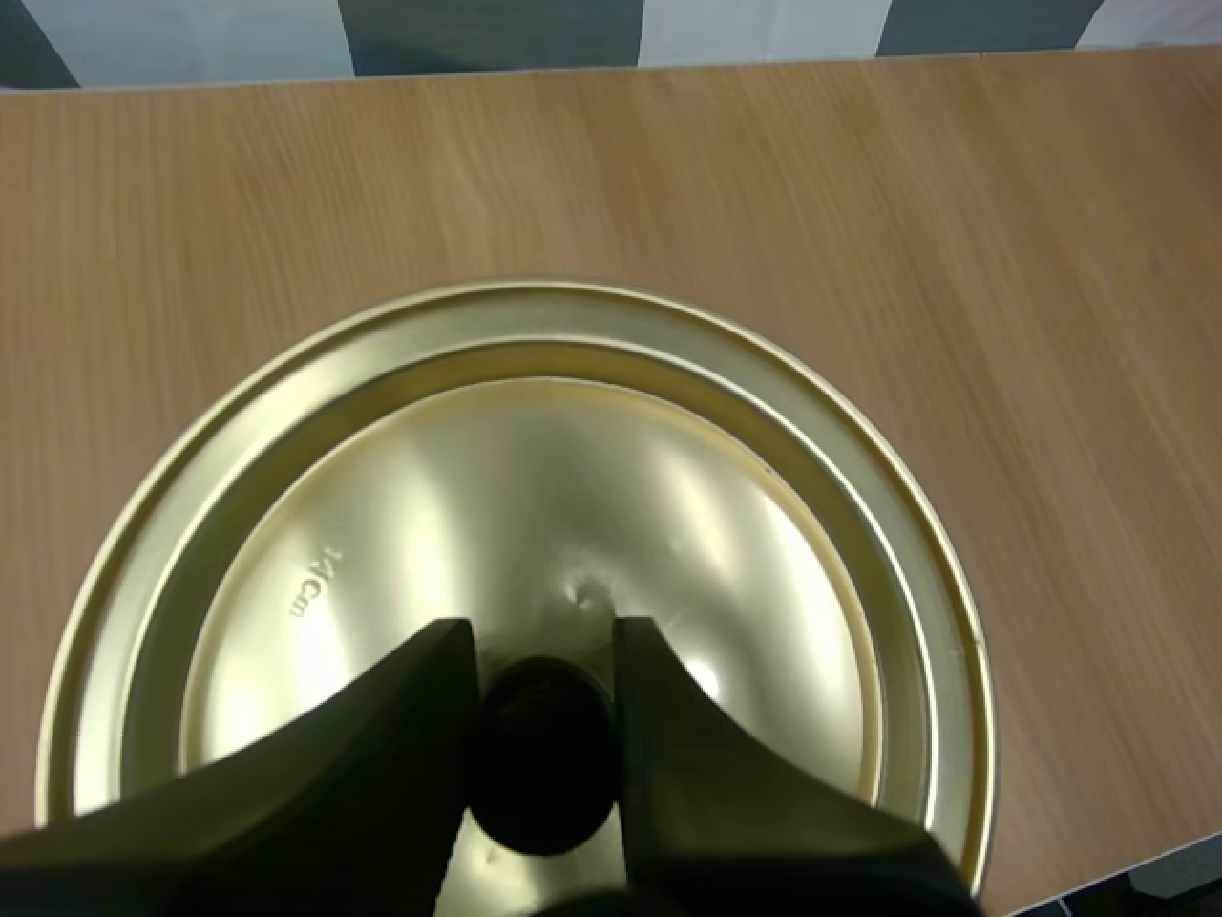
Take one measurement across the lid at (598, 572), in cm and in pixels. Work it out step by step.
Physical size ≈ 16.8 cm
Endpoints: (109, 536), (970, 600)
Apparent size = √((970 − 109)² + (600 − 536)²) = 863 px
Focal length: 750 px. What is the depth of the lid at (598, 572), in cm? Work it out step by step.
Depth = focal length × physical size ÷ apparent size = 750 × 16.8 ÷ 863 = 14.6 cm
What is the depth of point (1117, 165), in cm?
46.3
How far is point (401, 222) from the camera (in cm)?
35.6
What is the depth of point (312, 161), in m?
0.358
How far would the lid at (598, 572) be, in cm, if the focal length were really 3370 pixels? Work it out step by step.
Depth = focal length × physical size ÷ apparent size = 3370 × 16.8 ÷ 863 = 65.6 cm
